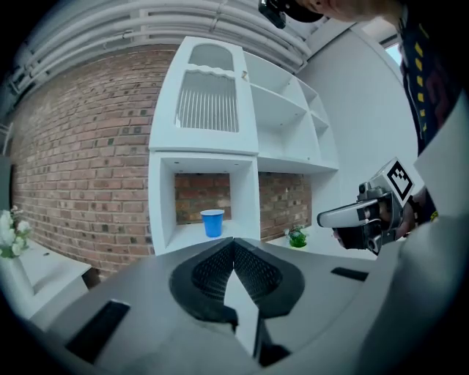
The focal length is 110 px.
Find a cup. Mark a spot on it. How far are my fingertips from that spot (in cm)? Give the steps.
Where the fingertips would meet: at (241, 236), depth ≈ 11.0 cm
Cup: at (212, 221), depth ≈ 31.8 cm
Forward = object depth − fingertip depth = 31.8 − 11.0 = 20.8 cm
Right of the fingertips ≈ -7.1 cm
Down from the fingertips ≈ 5.3 cm
Total distance = √(forward² + right² + down²) = √(20.8² + (-7.1)² + 5.3²) = 22.6 cm
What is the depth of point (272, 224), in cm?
74.7
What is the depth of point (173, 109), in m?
0.244
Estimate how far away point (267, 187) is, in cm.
74.3
